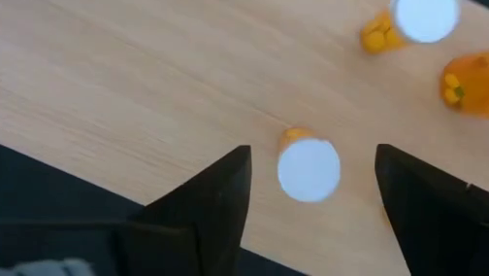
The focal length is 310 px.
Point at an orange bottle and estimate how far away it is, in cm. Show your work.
Location: (309, 167)
Opposite edges: (277, 164), (340, 164)
Apparent size = 340 - 277 = 63 px
Actual size ≈ 2.6 cm
Depth = focal length × actual size / apparent size = 310 × 2.6 / 63 = 12.8 cm
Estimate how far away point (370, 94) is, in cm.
19.1
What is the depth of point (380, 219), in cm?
19.4
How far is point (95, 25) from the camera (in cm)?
18.5
